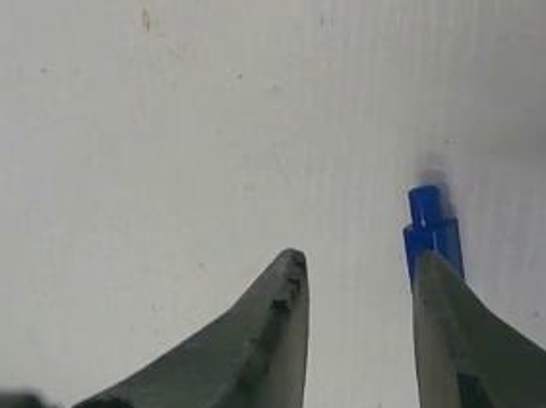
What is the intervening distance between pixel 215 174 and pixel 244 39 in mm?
48

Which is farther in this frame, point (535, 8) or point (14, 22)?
point (14, 22)

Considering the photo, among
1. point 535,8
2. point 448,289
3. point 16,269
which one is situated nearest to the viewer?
point 448,289

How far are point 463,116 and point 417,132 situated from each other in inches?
0.59

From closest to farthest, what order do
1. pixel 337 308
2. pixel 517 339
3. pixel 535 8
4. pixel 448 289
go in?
pixel 517 339
pixel 448 289
pixel 535 8
pixel 337 308

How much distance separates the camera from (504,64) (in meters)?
0.189

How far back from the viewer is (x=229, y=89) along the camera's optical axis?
0.802 ft

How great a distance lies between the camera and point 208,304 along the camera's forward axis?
280 millimetres

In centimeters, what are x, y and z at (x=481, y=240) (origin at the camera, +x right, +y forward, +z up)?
(5.9, 20.8, -1.0)

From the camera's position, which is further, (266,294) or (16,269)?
(16,269)

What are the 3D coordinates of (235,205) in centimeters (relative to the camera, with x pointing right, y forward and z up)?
(-1.2, 25.8, 0.0)

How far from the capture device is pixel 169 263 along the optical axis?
0.285 m

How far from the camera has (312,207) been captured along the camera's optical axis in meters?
0.239

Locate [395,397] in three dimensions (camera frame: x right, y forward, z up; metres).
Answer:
(0.040, 0.243, -0.062)

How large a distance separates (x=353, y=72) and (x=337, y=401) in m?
0.113

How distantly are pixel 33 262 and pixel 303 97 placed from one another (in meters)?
0.161

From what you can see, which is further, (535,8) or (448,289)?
(535,8)

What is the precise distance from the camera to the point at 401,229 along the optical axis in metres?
0.222

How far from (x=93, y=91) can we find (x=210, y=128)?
53mm

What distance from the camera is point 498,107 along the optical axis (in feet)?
0.635

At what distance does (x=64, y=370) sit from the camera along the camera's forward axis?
1.131 feet

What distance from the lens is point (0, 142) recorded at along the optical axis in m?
0.322

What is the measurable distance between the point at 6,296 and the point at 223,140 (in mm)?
156
